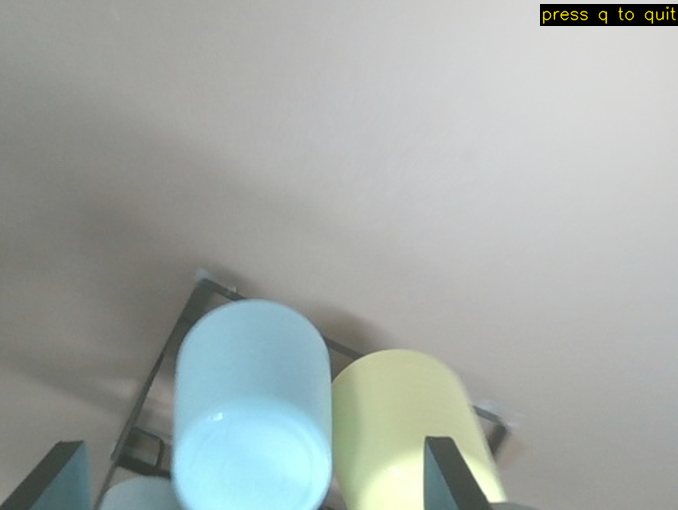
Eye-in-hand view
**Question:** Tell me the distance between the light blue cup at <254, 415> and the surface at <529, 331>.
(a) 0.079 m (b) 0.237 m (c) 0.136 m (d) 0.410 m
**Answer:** (b) 0.237 m

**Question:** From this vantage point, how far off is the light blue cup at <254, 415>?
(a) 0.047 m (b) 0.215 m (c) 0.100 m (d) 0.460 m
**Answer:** (b) 0.215 m

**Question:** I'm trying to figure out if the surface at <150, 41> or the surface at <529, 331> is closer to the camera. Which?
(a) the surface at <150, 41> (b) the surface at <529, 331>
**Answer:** (a) the surface at <150, 41>

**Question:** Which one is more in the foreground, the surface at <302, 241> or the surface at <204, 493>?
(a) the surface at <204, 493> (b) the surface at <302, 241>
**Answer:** (a) the surface at <204, 493>

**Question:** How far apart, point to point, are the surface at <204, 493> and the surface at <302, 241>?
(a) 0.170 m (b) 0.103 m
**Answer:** (a) 0.170 m

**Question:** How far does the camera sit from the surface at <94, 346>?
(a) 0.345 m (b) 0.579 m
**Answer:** (a) 0.345 m

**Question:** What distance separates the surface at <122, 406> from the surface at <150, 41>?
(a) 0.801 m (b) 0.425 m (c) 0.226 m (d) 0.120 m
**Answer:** (c) 0.226 m

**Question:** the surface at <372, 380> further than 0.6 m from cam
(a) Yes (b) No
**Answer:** (b) No

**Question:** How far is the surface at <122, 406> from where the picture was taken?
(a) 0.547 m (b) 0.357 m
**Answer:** (b) 0.357 m

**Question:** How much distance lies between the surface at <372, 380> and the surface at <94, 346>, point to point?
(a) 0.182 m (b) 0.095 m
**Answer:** (a) 0.182 m

